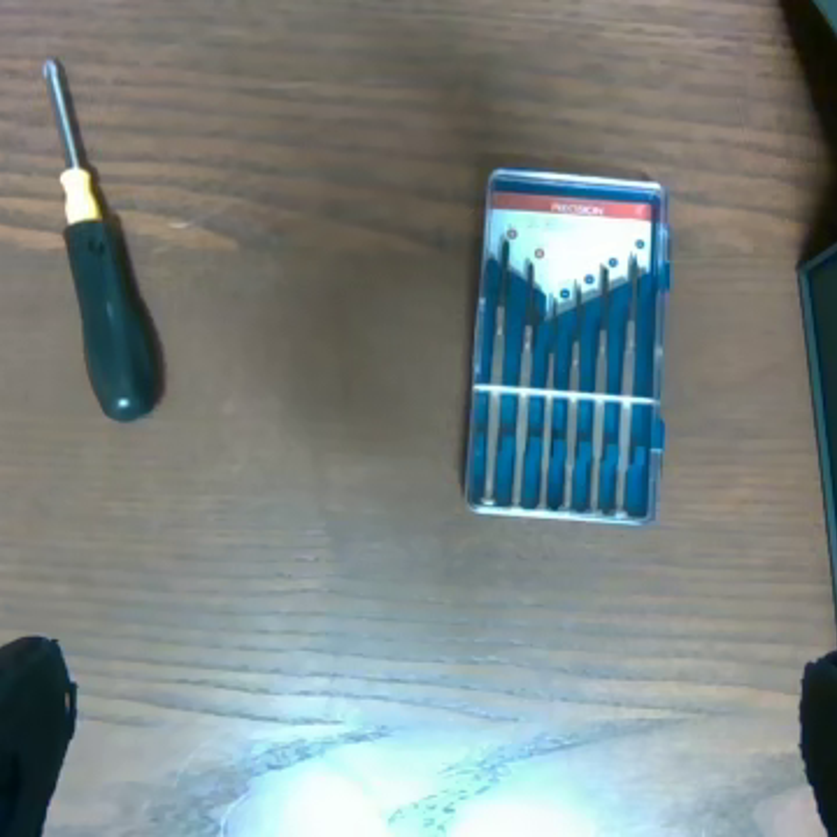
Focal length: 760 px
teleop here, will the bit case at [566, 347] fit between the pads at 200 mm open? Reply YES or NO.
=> YES
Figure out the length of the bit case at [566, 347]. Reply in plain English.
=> From one end to the other, the bit case at [566, 347] is roughly 135 mm.
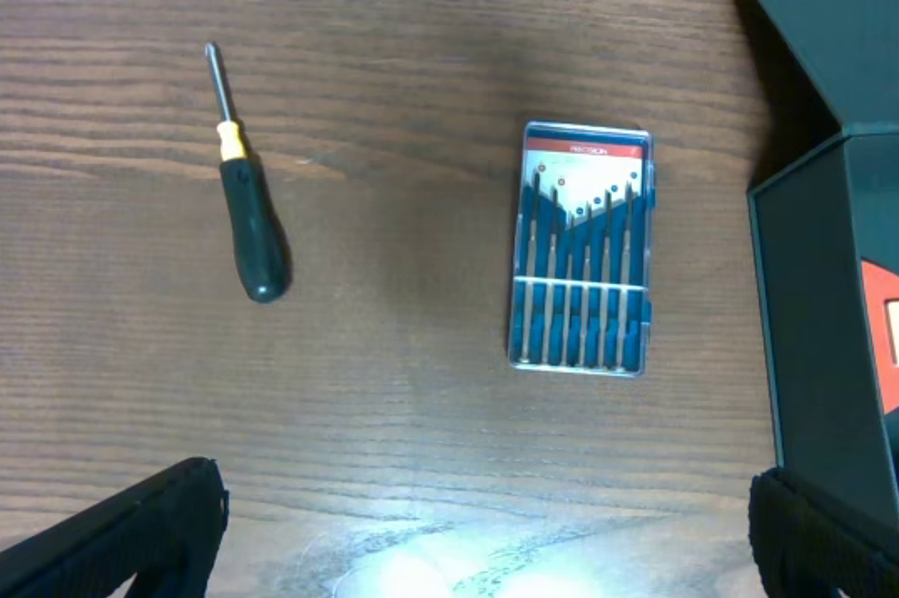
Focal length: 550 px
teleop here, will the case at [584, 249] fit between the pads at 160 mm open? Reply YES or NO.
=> YES
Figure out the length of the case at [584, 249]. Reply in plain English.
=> From one end to the other, the case at [584, 249] is roughly 135 mm.
